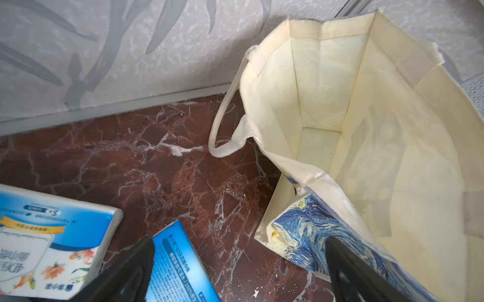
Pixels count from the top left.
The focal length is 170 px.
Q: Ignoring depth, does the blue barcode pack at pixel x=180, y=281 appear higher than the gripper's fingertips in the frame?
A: No.
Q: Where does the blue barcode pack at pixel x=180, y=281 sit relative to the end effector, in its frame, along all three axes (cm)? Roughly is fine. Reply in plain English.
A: To get to the blue barcode pack at pixel x=180, y=281: 8 centimetres to the left, 15 centimetres down and 6 centimetres forward.
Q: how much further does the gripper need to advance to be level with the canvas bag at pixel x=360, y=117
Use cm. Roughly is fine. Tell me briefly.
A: Approximately 28 centimetres.
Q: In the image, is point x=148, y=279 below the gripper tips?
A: Yes.
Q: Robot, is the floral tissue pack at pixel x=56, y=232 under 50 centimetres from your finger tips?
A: yes
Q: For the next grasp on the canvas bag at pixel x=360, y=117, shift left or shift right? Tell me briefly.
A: Easy: right.
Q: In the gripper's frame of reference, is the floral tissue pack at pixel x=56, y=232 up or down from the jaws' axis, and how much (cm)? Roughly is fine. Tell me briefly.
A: Shift 7 centimetres down.
